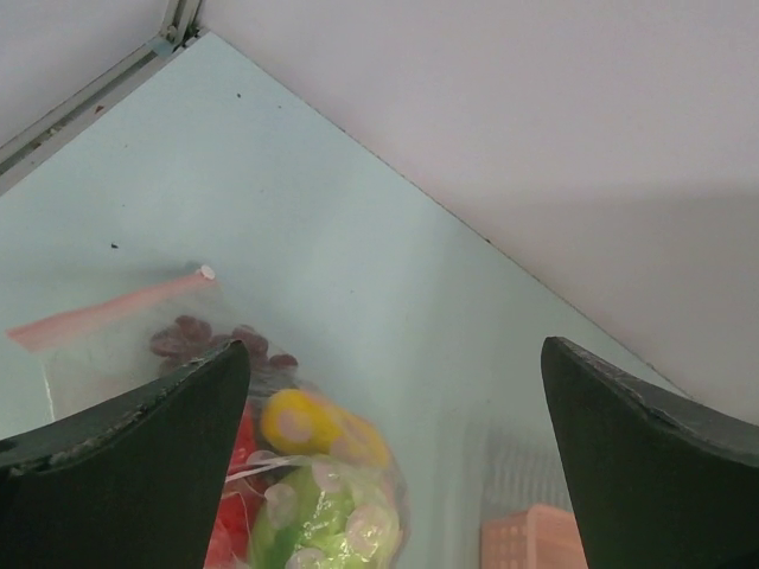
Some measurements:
Query: In the direction the gripper is pointing, how far off is the pink zipper at pixel (44, 334) (metres)?
Result: 0.140 meters
Query: what sideways move puts the gripper in line with the pink zipper at pixel (44, 334) (metres)?
Result: left: 0.270 meters
Query: How far must I push the gripper forward so the fingertips line up with the bag at pixel (312, 512) (metres)?
Result: 0.007 meters
